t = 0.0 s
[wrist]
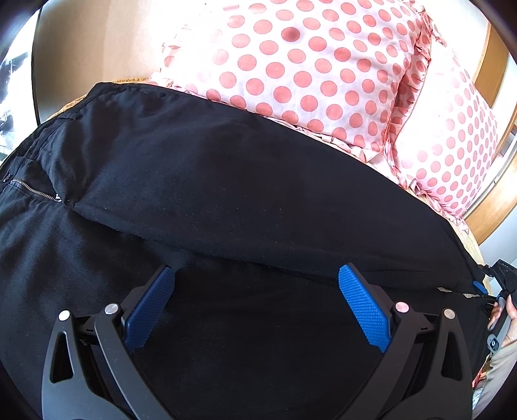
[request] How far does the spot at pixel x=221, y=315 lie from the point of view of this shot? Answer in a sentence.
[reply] The z-distance from the camera to the spot at pixel x=221, y=315 is 96 mm.
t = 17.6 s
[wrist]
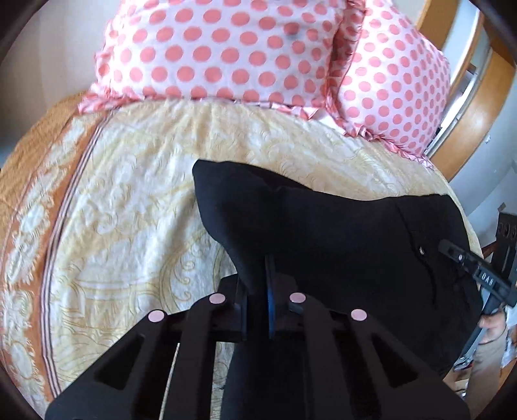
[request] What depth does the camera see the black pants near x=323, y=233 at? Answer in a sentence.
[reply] Along the camera's viewing axis, the black pants near x=323, y=233 is 160 mm out.
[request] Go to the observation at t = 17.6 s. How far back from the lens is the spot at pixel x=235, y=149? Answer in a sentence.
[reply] The spot at pixel x=235, y=149 is at a depth of 217 mm.
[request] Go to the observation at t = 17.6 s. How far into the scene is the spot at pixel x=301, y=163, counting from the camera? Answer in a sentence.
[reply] From where the picture was taken, the spot at pixel x=301, y=163 is about 235 mm away.
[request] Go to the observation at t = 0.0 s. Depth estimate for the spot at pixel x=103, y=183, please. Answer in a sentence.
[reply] The estimated depth of the spot at pixel x=103, y=183 from the camera is 113 mm.
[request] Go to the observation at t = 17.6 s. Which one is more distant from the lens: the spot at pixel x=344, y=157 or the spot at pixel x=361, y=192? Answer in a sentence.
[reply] Of the spot at pixel x=344, y=157 and the spot at pixel x=361, y=192, the one with the larger depth is the spot at pixel x=344, y=157.
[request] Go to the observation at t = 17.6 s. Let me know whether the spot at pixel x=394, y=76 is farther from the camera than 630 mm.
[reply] No
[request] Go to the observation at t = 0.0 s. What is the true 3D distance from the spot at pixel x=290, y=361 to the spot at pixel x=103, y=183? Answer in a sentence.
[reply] The 3D distance between the spot at pixel x=290, y=361 and the spot at pixel x=103, y=183 comes to 169 mm.
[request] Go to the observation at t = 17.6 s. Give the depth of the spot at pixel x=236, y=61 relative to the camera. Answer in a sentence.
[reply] The depth of the spot at pixel x=236, y=61 is 240 mm.
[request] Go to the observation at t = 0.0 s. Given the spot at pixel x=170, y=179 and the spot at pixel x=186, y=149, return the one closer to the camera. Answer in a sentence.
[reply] Looking at the spot at pixel x=170, y=179 and the spot at pixel x=186, y=149, what sits nearer the lens is the spot at pixel x=170, y=179.
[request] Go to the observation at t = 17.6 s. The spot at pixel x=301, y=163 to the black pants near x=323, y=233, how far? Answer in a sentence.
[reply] The actual distance between the spot at pixel x=301, y=163 and the black pants near x=323, y=233 is close to 107 mm.
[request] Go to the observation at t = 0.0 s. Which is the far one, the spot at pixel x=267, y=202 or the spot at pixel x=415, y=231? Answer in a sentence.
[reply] Depth comparison of the spot at pixel x=267, y=202 and the spot at pixel x=415, y=231: the farther is the spot at pixel x=415, y=231.
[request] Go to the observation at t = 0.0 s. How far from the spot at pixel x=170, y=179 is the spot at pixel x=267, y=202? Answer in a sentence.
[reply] The Euclidean distance from the spot at pixel x=267, y=202 to the spot at pixel x=170, y=179 measures 70 mm.
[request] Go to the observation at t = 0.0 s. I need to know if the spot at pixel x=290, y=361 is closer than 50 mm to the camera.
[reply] No
